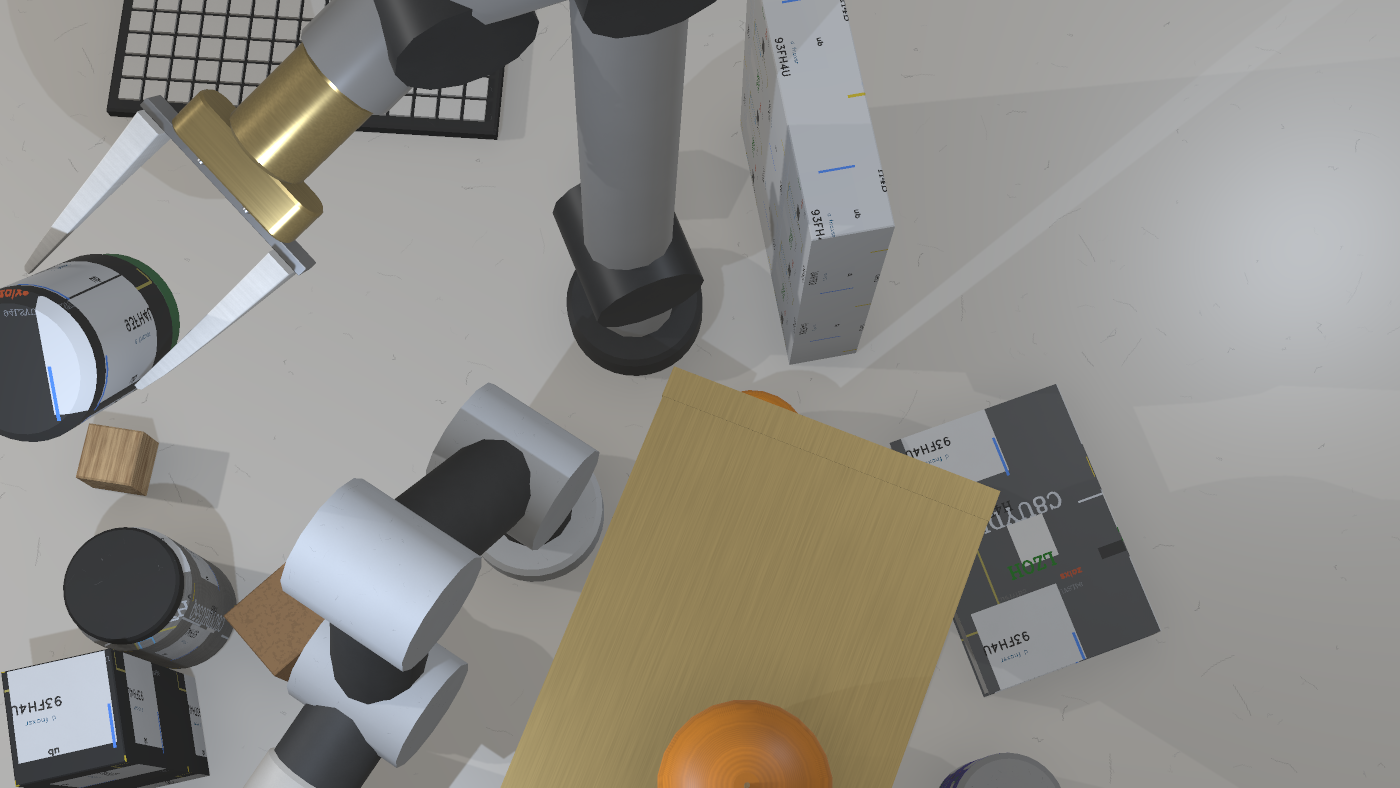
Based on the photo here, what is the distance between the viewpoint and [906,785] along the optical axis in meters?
1.273

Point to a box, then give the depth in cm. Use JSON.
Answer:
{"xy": [814, 172], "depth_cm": 108.7}

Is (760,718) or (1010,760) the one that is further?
(1010,760)

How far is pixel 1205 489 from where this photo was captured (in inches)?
52.20

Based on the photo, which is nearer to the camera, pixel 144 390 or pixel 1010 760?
pixel 1010 760

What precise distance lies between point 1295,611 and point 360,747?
0.672 metres

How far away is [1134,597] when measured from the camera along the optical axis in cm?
128.0

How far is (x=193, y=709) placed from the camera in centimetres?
126.9

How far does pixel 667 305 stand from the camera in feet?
4.024

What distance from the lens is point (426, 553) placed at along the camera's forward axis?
38.67 inches

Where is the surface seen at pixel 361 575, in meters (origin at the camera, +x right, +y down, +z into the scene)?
(-0.183, 0.098, 0.973)

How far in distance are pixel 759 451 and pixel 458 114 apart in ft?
1.843

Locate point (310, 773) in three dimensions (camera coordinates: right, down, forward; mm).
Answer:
(-235, 229, 1090)

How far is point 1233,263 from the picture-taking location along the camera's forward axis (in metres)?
1.369

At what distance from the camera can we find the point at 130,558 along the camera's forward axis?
1.168 m

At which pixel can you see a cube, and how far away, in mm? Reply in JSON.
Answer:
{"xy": [117, 459], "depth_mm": 1291}

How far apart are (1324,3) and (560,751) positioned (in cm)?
91.5

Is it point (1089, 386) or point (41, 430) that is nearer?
point (41, 430)

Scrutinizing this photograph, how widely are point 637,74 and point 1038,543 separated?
55.2 centimetres
